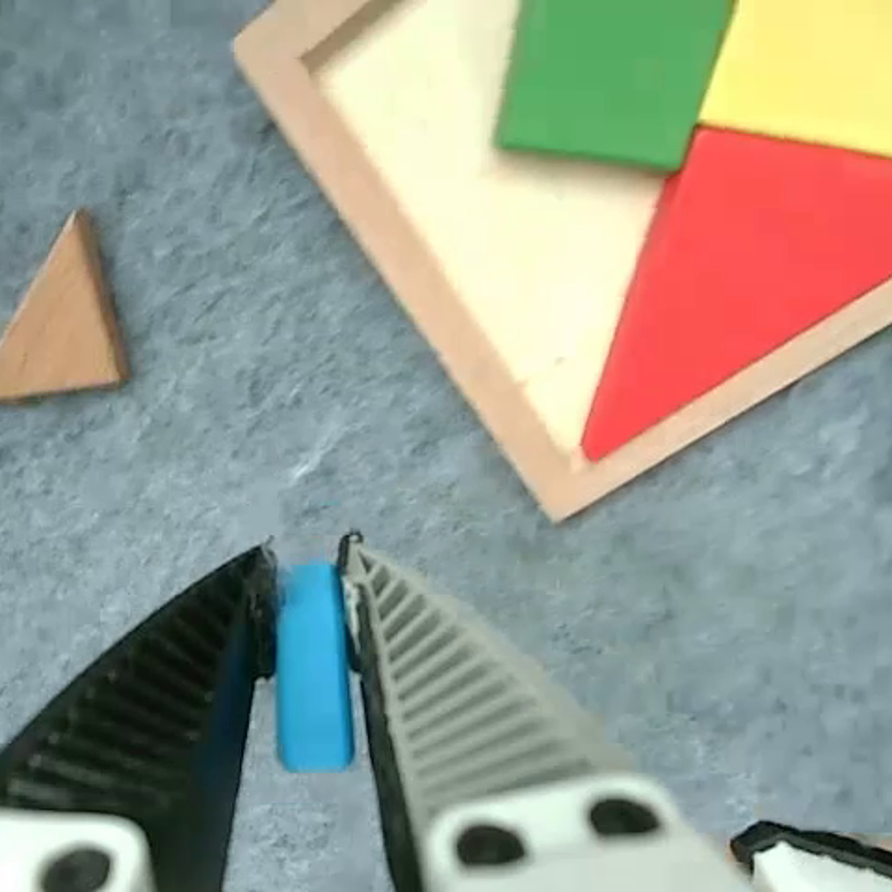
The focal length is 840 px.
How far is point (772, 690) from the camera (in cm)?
22.6
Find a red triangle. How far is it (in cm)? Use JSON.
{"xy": [757, 261], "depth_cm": 16.4}
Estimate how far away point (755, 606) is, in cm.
21.4
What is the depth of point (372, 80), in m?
0.16
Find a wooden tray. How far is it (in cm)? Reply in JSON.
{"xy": [398, 261], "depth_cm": 16.6}
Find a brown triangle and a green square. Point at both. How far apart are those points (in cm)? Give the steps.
Brown triangle: pixel (51, 335), depth ≈ 17.2 cm
Green square: pixel (616, 77), depth ≈ 15.0 cm
Offset across the image ≈ 11.6 cm
Depth offset = 17.2 − 15.0 = 2.2 cm
Straight-line distance = √(offset across the image² + depth offset²) = √(11.6² + 2.2²) = 11.8 cm
